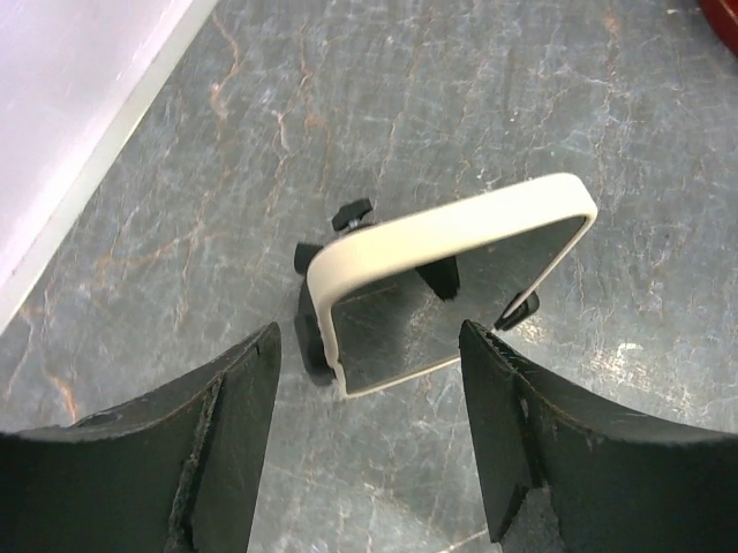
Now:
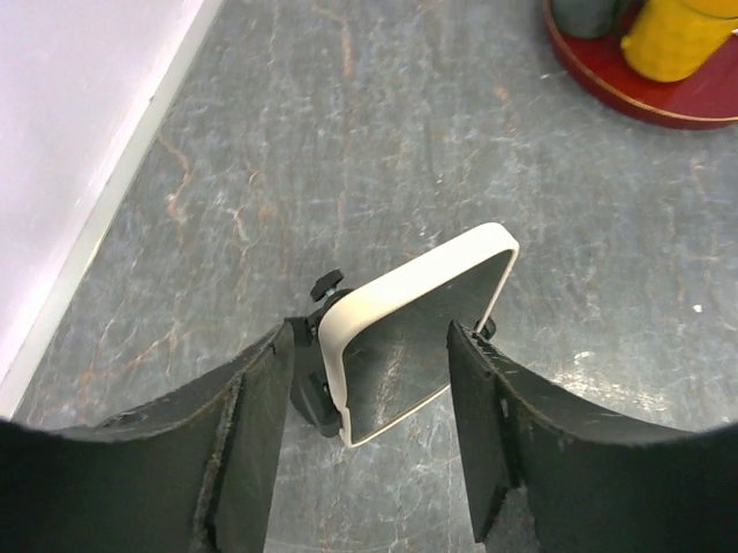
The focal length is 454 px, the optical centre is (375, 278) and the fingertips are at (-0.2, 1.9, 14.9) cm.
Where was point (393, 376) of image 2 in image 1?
[415, 325]
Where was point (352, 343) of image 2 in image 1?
[351, 294]
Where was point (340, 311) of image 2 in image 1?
[335, 258]
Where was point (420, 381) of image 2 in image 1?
[442, 336]
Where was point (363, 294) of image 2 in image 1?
[368, 242]
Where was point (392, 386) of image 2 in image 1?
[411, 335]
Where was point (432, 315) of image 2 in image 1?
[472, 268]
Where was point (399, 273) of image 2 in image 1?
[425, 222]
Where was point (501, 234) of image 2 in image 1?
[576, 191]
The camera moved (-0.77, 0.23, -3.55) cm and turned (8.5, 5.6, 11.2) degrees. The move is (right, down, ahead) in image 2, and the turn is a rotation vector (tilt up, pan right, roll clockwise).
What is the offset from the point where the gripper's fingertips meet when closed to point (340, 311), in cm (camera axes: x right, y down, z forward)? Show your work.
In image 1: (335, 258)
Lens distortion: small
Corrected for the turn = (335, 258) rotated by (-8.5, -5.6, -11.2) degrees = (293, 338)
Disparity in x = 293 - 340 = -47 px
Pixels from centre = 293 - 375 = -82 px
Depth = (focal length * move right - pixels from centre * move ahead) / disparity = (454 * (-0.77) - (-82) * (-3.55)) / (-47) = (-349.58 - 291.1) / (-47) = -640.68 / (-47) = 13.6 cm
Right of the camera = (x - centre x) * depth / focal length = (340 - 375) * 13.6 / 454 = -1.0 cm
Down from the camera = (y - centre y) * depth / focal length = (311 - 278) * 13.6 / 454 = 1.0 cm
Offset = (right, down, depth) - fingertips = (-1.0, 1.0, 13.6) - (-0.2, 1.9, 14.9) = (-0.8, -0.9, -1.3) cm
Is that point where the fingertips would close? maybe
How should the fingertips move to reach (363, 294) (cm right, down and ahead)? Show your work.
In image 1: (368, 242)
Lens distortion: small
Corrected for the turn = (368, 242) rotated by (-8.5, -5.6, -11.2) degrees = (323, 316)
Disparity in x = 323 - 363 = -40 px
Pixels from centre = 323 - 375 = -52 px
Depth = (focal length * move right - pixels from centre * move ahead) / disparity = (454 * (-0.77) - (-52) * (-3.55)) / (-40) = (-349.58 - 184.6) / (-40) = -534.18 / (-40) = 13.4 cm
Right of the camera = (x - centre x) * depth / focal length = (363 - 375) * 13.4 / 454 = -0.4 cm
Down from the camera = (y - centre y) * depth / focal length = (294 - 278) * 13.4 / 454 = 0.5 cm
Offset = (right, down, depth) - fingertips = (-0.4, 0.5, 13.4) - (-0.2, 1.9, 14.9) = (-0.2, -1.4, -1.5) cm
Is that point where the fingertips would close? no
